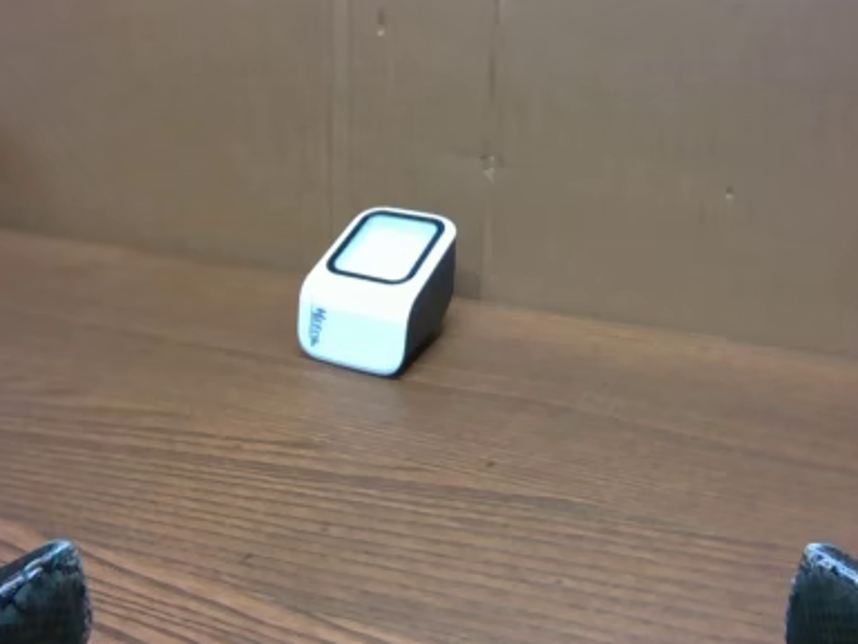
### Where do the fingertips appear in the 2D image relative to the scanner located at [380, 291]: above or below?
below

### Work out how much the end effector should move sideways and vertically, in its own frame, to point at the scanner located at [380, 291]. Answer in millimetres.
left 40 millimetres, then down 129 millimetres

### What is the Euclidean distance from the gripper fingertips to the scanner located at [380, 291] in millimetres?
about 430 millimetres

